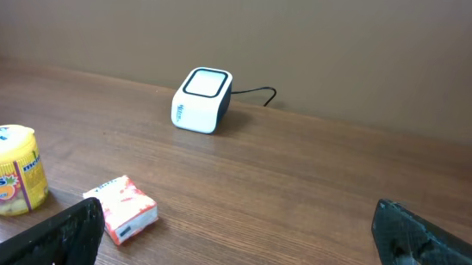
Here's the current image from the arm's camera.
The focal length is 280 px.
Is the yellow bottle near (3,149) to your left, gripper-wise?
Yes.

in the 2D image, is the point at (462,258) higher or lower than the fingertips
In the 2D image, the point at (462,258) appears lower than the fingertips.

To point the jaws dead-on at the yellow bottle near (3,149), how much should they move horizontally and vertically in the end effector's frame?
Move 0.248 m left and 0.087 m down.

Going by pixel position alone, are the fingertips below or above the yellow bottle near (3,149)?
The fingertips appear below the yellow bottle near (3,149) in the image.

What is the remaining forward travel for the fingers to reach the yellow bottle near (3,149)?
The yellow bottle near (3,149) is 0.172 m ahead.

